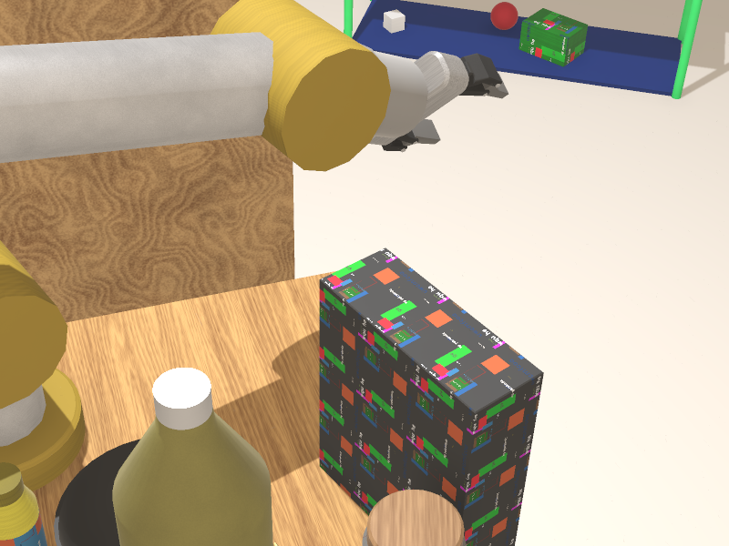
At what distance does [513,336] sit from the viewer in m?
2.092

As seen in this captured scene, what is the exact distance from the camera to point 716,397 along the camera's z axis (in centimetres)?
198.9

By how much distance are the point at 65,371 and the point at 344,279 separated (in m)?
0.337

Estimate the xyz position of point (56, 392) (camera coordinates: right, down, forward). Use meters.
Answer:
(-0.257, 0.100, 0.998)

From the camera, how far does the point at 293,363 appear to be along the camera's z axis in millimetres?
1082

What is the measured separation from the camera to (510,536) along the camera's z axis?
35.27 inches

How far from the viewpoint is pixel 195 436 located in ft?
2.049

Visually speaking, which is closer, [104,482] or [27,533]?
[27,533]

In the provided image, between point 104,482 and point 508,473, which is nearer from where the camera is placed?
point 508,473

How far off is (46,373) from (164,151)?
52.4cm

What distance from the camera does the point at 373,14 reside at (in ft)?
9.761

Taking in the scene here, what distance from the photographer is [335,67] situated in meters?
0.882

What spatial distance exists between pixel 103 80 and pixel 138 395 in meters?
0.333

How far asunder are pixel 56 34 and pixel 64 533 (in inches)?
23.37

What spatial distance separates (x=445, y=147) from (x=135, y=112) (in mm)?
1749

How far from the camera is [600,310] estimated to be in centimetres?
215.0

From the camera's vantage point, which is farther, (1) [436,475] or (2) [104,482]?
(2) [104,482]

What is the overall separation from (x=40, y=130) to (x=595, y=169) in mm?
1837

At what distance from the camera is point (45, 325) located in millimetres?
887

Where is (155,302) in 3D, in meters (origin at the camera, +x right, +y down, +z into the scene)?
(-0.266, 0.038, 1.526)

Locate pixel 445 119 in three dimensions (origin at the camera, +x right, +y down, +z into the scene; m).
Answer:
(0.177, -0.337, 2.627)
